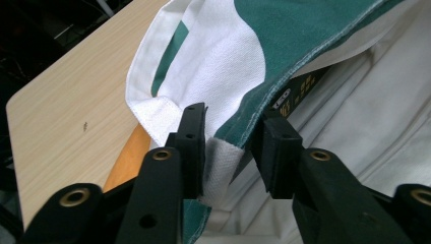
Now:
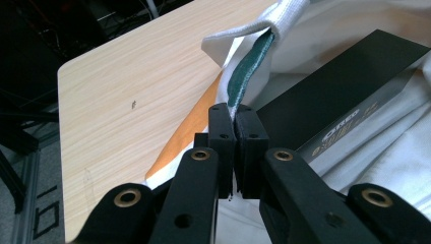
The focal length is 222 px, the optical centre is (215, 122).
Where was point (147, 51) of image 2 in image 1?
[93, 65]
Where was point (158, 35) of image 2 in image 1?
[101, 45]
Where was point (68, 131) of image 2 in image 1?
[24, 169]
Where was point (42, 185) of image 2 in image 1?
hidden
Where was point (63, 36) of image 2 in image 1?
[24, 61]
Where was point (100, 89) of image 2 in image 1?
[51, 117]
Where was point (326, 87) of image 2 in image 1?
hidden
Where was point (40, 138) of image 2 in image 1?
hidden
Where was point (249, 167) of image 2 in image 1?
on the gripper
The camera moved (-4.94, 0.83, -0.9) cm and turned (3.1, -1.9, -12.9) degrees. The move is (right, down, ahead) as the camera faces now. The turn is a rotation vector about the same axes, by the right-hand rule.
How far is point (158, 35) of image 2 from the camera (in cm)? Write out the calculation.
Same point in image 1: (101, 45)
Lens distortion: small
Without the rotation = (101, 45) rotated by (-3.1, 1.9, 12.9) degrees = (130, 37)
Shift in x = 130 − 158 = -28 px
Pixels from centre = 130 − 215 = -85 px
Depth = (focal length × move right − pixels from centre × move ahead) / shift = (222 × (-4.94) − (-85) × (-0.9)) / (-28) = (-1096.68 − 76.5) / (-28) = -1173.18 / (-28) = 41.9 cm
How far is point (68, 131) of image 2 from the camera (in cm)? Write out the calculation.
Same point in image 1: (24, 169)
Lens distortion: small
Without the rotation = (24, 169) rotated by (-3.1, 1.9, 12.9) degrees = (28, 138)
Shift in x = 28 − 68 = -40 px
Pixels from centre = 28 − 215 = -187 px
Depth = (focal length × move right − pixels from centre × move ahead) / shift = (222 × (-4.94) − (-187) × (-0.9)) / (-40) = (-1096.68 − 168.3) / (-40) = -1264.98 / (-40) = 31.6 cm
